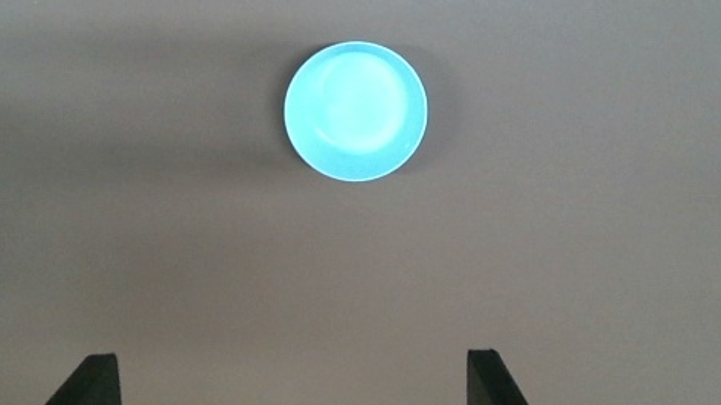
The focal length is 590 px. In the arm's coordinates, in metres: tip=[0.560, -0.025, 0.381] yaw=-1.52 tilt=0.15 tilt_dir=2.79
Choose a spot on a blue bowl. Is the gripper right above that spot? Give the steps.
Blue bowl: pixel (354, 99)
Where the gripper would land: (341, 106)
Offset right in the image ≈ 0.011 m
Offset up in the image ≈ 0.006 m
Image right, in the arm's axes = (cos(yaw), sin(yaw)) = (cos(-1.52), sin(-1.52)) = (0.051, -0.999)
Image up, in the arm's axes = (-sin(yaw), cos(yaw)) = (0.999, 0.051)
Move = offset right × image right + offset up × image up = 0.011 × (0.051, -0.999) + 0.006 × (0.999, 0.051) = (0.007, -0.011) m
Target = tip + move = (0.560, -0.025) + (0.007, -0.011) = (0.567, -0.036) m
Distance to move = √(0.007² + (-0.011)²) = 0.013 m
Lined up (within 0.02 m)? 0.013 < 0.02, so yes
